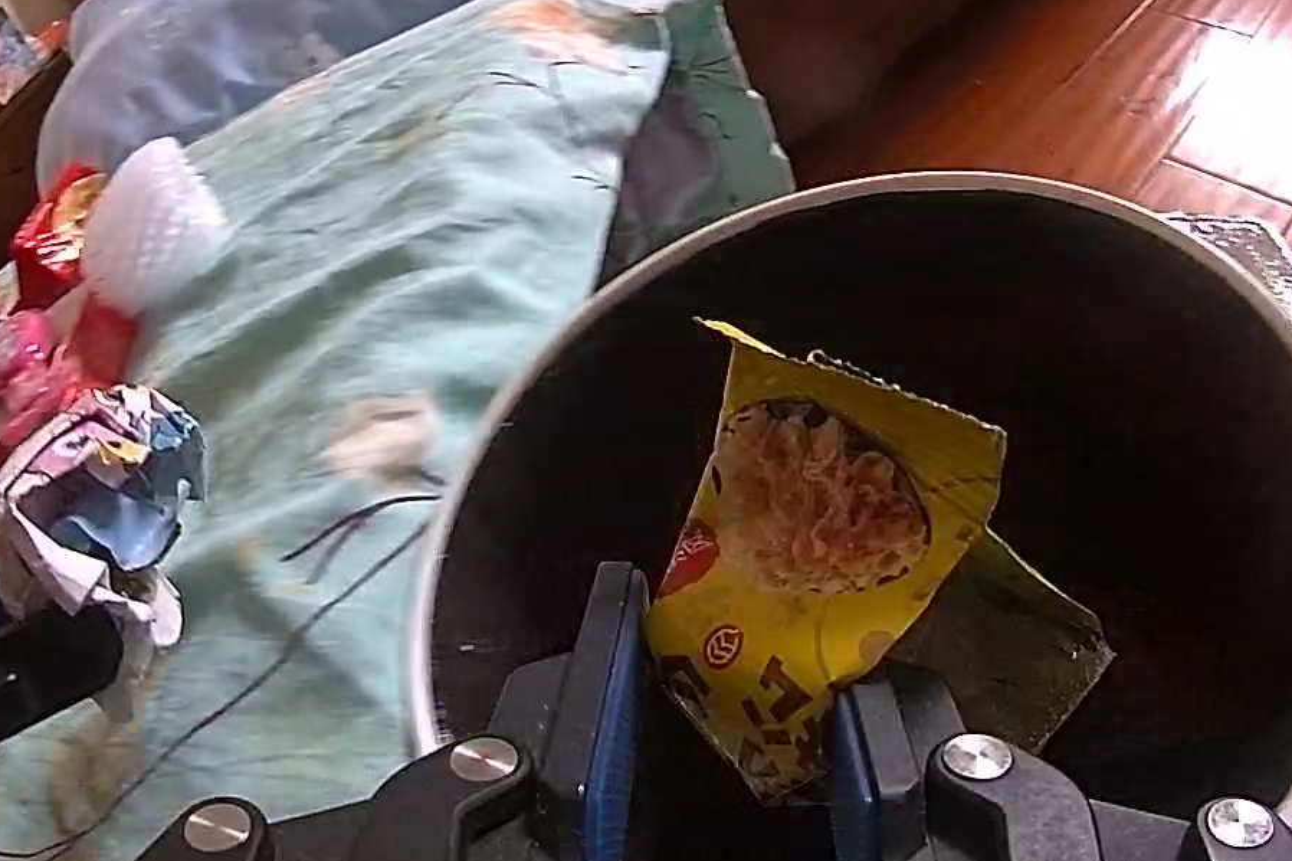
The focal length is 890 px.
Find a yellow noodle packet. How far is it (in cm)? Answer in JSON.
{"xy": [838, 501], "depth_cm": 10.9}
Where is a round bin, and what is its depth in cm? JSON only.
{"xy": [1189, 481], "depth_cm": 20.6}
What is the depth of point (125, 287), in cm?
28.9
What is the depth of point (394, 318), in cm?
23.1
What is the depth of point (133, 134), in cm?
52.7
